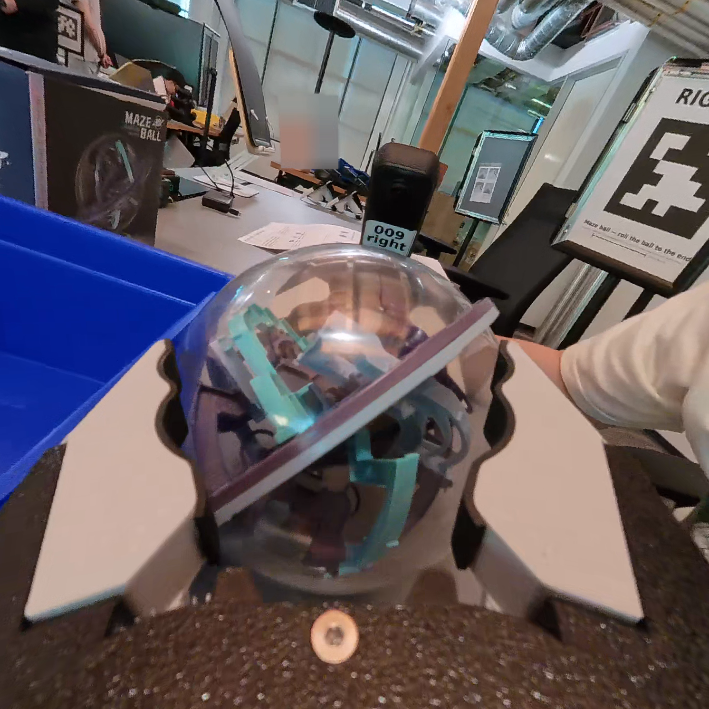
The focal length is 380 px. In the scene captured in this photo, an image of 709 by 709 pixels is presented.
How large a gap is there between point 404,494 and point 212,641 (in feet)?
0.25

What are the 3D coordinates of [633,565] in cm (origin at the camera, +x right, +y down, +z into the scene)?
(4.5, 3.5, 6.3)

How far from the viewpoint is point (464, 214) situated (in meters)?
1.70

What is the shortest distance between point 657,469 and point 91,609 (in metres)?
0.62

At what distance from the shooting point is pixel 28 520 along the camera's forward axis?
65mm

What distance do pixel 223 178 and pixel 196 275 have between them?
118.1 cm

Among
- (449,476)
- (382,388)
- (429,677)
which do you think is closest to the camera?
(429,677)

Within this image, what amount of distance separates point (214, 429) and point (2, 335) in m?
0.23

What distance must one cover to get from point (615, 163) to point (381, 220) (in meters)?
0.67

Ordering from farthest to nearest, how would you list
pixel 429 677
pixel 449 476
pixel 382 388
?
pixel 449 476, pixel 382 388, pixel 429 677

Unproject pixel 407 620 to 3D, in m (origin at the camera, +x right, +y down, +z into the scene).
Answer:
(0.007, 0.036, 0.050)

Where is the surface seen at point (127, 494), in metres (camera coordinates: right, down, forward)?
(-0.044, 0.027, 0.070)

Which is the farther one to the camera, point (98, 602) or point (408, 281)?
point (408, 281)

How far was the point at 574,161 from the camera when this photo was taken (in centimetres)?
363.1

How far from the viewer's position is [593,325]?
3575 mm

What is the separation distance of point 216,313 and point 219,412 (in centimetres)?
3.8

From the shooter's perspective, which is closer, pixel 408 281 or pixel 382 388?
pixel 382 388

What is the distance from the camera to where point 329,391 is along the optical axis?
11.5cm

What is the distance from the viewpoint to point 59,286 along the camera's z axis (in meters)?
0.23

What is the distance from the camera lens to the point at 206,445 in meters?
0.12

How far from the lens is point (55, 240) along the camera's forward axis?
22.3 cm

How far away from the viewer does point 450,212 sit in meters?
5.04
